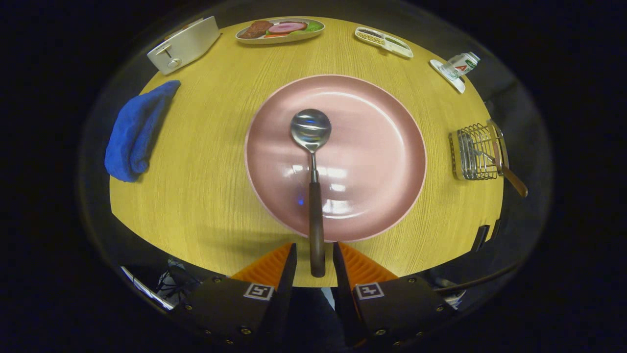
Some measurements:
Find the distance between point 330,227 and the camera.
Roughly 0.169 metres.
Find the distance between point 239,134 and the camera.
Roughly 0.173 metres.
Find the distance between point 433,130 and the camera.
Roughly 0.212 metres.
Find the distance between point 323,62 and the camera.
Roughly 0.195 metres.
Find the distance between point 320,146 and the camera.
Roughly 0.170 metres.
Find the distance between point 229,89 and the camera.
Roughly 0.174 metres.
